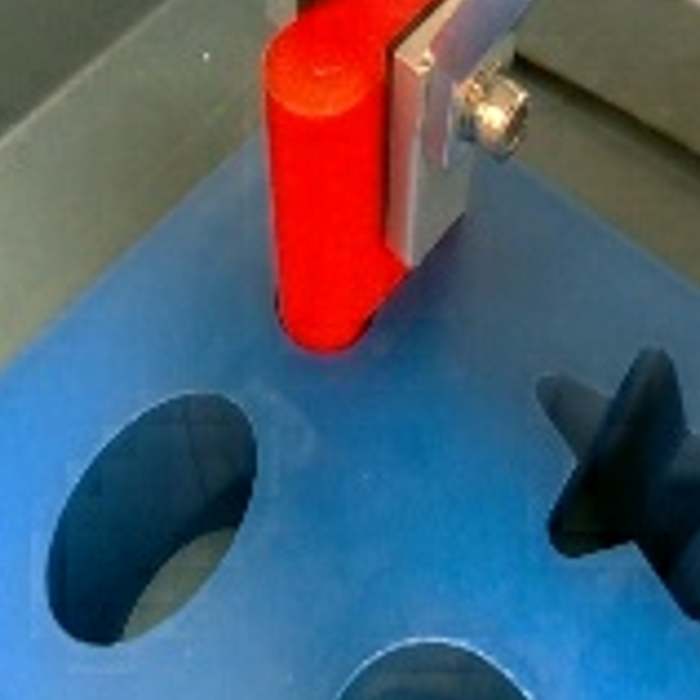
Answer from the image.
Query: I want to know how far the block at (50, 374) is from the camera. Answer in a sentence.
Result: The depth is 15.4 cm.
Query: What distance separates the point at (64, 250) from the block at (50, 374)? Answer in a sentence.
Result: They're about 9.0 cm apart.
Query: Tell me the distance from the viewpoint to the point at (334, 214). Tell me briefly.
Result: 13.0 cm, roughly.
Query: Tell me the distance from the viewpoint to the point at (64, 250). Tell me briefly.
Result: Estimated at 23.3 cm.
